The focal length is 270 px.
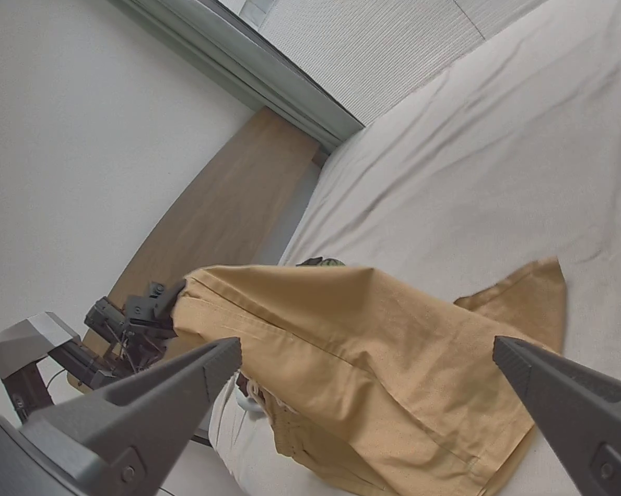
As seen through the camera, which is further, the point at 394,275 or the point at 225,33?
the point at 225,33

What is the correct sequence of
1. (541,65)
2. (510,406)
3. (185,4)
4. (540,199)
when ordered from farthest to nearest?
1. (185,4)
2. (541,65)
3. (540,199)
4. (510,406)

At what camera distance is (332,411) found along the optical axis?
0.30 meters

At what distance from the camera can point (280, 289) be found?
34.4 centimetres

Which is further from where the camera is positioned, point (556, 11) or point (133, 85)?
point (133, 85)

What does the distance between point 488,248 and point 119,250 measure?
3.802 feet

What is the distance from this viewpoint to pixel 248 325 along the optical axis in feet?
1.06

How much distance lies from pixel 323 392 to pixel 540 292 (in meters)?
0.27

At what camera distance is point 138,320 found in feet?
1.11

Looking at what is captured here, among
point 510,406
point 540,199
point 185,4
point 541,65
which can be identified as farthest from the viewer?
point 185,4

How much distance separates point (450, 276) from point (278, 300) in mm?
253

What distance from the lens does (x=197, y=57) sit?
1.24 meters

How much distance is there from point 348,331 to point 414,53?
1.22 meters

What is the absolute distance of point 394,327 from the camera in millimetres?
291

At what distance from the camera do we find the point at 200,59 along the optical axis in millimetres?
1243

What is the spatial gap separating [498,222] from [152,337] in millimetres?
520

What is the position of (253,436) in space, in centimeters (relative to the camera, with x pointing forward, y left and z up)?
(59.9, 15.2, -45.4)

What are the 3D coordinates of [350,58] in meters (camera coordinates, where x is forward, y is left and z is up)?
(1.099, -0.161, 0.913)

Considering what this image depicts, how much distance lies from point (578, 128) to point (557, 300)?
0.935ft

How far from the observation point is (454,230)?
0.41m

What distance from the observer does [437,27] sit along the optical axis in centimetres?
81.7

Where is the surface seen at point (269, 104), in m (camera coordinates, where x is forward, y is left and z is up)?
(1.335, 0.246, 0.756)

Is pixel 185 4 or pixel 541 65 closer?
pixel 541 65
